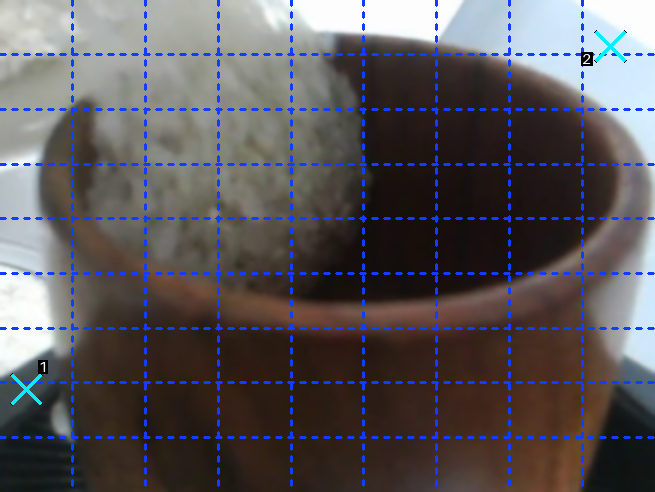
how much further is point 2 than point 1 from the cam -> About 32.2 centimeters
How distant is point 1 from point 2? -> About 43.3 centimeters
